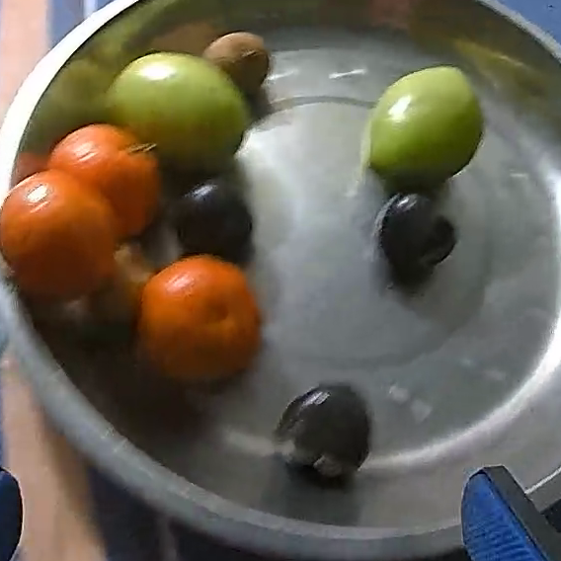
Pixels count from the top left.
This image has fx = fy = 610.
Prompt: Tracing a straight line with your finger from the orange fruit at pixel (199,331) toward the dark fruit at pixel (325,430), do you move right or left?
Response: right

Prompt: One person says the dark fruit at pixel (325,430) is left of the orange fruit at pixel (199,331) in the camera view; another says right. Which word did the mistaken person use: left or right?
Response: left

